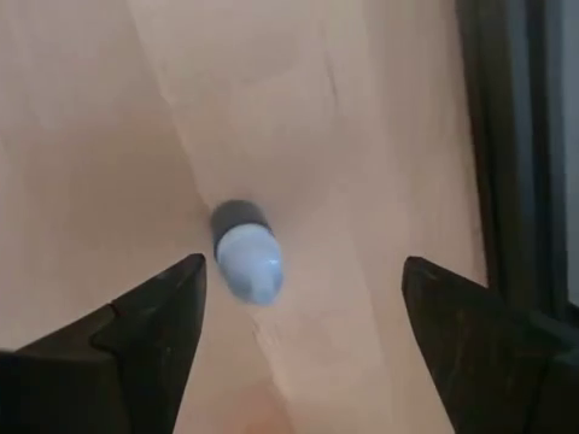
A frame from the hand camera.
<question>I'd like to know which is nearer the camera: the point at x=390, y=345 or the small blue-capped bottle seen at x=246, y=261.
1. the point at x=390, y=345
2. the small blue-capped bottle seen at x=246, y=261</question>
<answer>2. the small blue-capped bottle seen at x=246, y=261</answer>
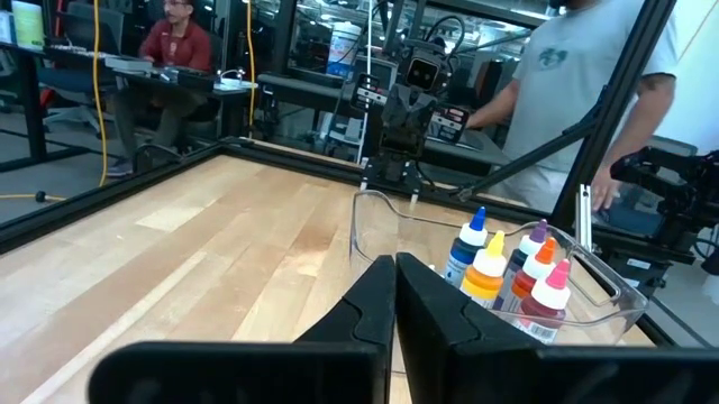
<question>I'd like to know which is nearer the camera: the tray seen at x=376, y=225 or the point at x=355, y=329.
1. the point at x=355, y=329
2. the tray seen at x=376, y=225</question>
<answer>1. the point at x=355, y=329</answer>
